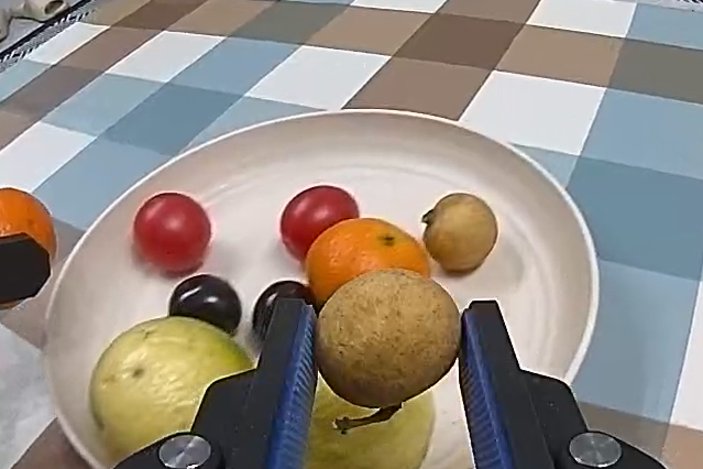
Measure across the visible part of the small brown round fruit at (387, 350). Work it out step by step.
Actual span ≈ 2.5 cm
Edge pixels: (387, 270), (387, 406)
Span in the image = 406 − 270 = 136 px
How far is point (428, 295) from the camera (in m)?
0.118
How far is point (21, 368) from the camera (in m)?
0.254
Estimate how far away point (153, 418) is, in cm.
17.7
